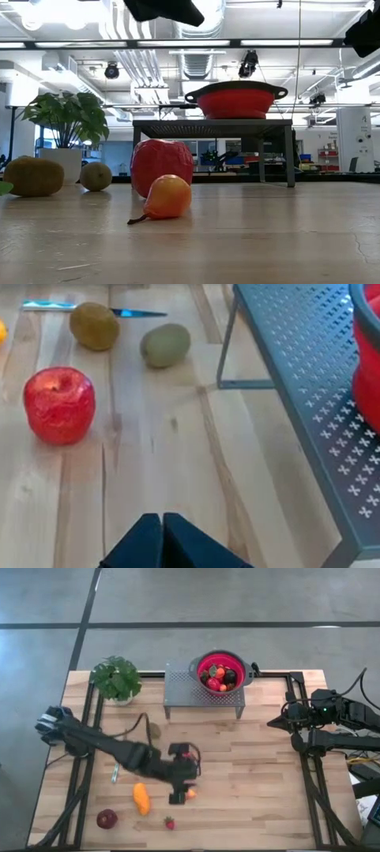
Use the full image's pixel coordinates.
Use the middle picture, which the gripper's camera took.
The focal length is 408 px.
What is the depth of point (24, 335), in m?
0.590
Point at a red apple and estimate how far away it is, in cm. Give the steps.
Location: (60, 402)
Edges: (59, 366), (59, 445)
Size in the image = 445 - 366 = 79 px
Physical size: about 8.1 cm
Distance = focal length * physical size / size in the image = 408 * 8.1 / 79 = 41.8 cm
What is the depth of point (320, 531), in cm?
38.0
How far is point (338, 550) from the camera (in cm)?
23.9
